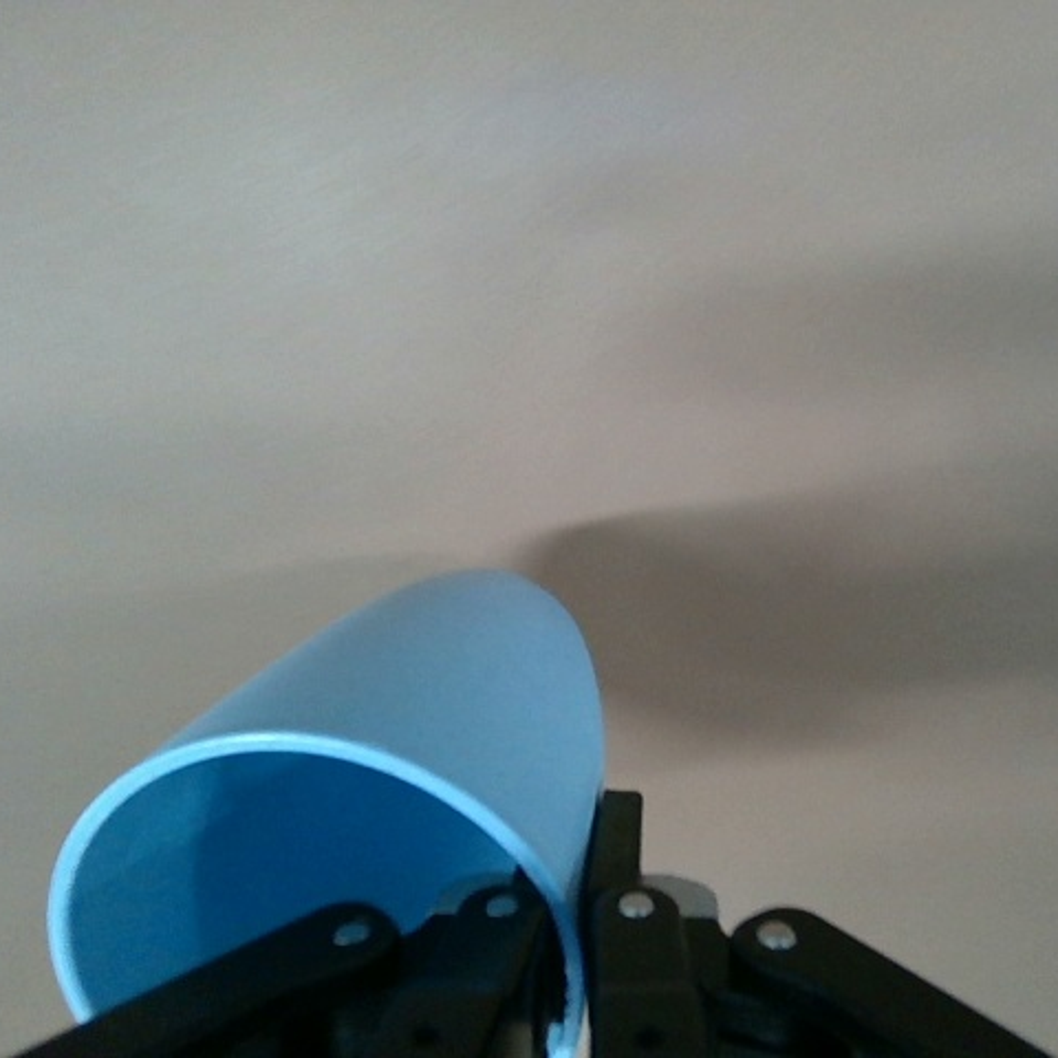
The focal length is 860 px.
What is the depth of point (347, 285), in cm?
23.2
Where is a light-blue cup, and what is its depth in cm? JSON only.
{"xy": [417, 754], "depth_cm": 11.0}
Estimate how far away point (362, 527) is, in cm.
25.4
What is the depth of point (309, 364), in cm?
24.0
